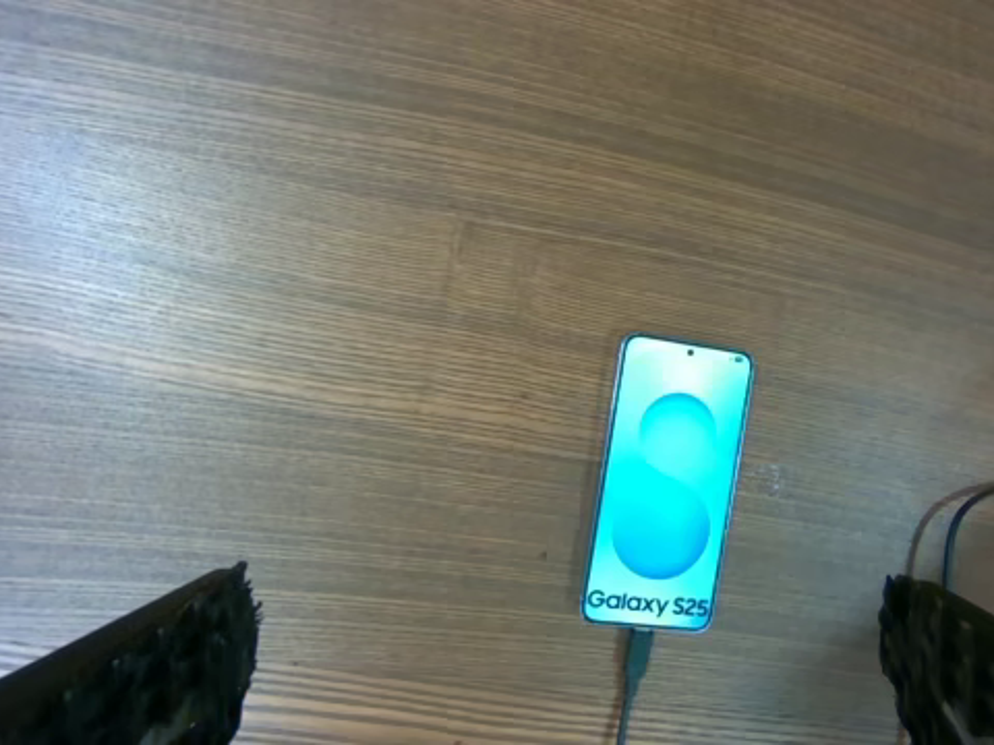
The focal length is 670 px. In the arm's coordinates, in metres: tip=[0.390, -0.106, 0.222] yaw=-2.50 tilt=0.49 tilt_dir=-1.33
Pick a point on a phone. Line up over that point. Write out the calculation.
Phone: pixel (684, 381)
Spot straight below the gripper: (481, 438)
Offset right in the image ~ 0.100 m
Offset up in the image ~ 0.029 m
Image right, in the arm's axes = (cos(yaw), sin(yaw)) = (cos(-2.50), sin(-2.50)) = (-0.801, -0.598)
Image up, in the arm's axes = (-sin(yaw), cos(yaw)) = (0.598, -0.801)
Move = offset right * image right + offset up * image up = 0.100 * (-0.801, -0.598) + 0.029 * (0.598, -0.801) = (-0.063, -0.083) m
Target = tip + move = (0.390, -0.106) + (-0.063, -0.083) = (0.327, -0.189) m
Length of the move = sqrt((-0.063)**2 + (-0.083)**2) = 0.104 m
Lined up already (within 0.02 m)? 0.104 >= 0.02, so no
